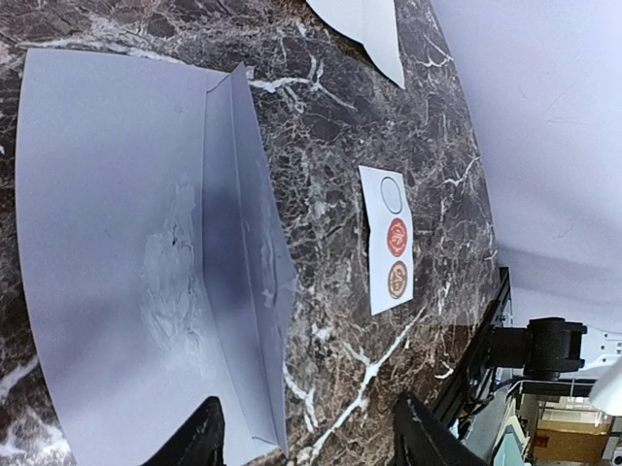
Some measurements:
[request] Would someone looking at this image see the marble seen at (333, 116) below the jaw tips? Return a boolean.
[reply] false
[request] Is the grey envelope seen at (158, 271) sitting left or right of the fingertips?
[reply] left
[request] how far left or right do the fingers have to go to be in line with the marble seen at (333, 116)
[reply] right 1.9 cm
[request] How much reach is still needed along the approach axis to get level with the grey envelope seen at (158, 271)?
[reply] 5.7 cm
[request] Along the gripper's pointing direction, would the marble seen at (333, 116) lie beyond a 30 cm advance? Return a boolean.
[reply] false
